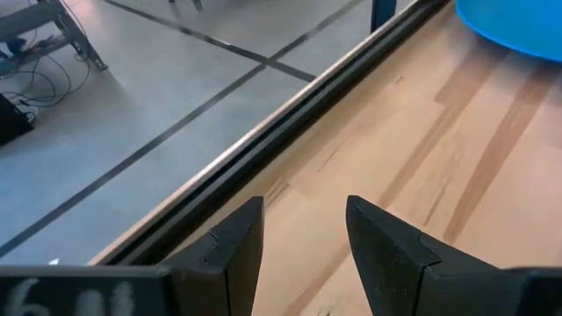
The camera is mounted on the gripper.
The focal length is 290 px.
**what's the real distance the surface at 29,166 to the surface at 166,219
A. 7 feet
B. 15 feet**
A

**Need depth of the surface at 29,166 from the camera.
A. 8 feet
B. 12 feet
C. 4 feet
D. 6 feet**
D

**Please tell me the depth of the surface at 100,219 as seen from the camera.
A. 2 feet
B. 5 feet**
B

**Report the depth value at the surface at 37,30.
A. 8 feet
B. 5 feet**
A

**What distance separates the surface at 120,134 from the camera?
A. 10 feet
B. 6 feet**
B

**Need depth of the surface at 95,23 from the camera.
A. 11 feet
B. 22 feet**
A

